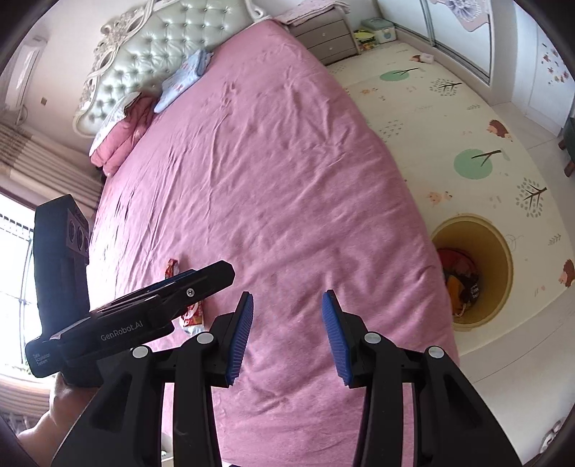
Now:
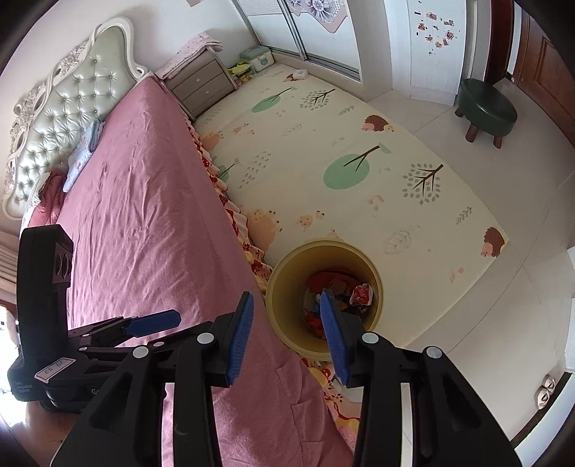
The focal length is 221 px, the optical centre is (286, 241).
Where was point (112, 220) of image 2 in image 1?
[263, 130]
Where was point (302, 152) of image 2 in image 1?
[434, 132]
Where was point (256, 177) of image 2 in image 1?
[387, 141]
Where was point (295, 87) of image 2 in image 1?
[423, 68]
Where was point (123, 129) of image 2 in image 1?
[253, 56]
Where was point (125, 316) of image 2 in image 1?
[287, 239]
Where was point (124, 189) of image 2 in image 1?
[283, 102]
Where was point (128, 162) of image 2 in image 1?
[279, 81]
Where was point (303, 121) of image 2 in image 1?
[434, 103]
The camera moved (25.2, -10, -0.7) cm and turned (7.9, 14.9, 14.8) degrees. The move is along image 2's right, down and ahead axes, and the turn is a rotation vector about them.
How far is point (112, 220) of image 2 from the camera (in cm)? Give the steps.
Match in image 1: (263, 130)
Lens distortion: too large to triangulate
Depth by eye ≈ 47.5 cm
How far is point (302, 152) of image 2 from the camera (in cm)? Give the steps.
Match in image 1: (434, 132)
Lens distortion: too large to triangulate
Depth by eye ≈ 97.2 cm
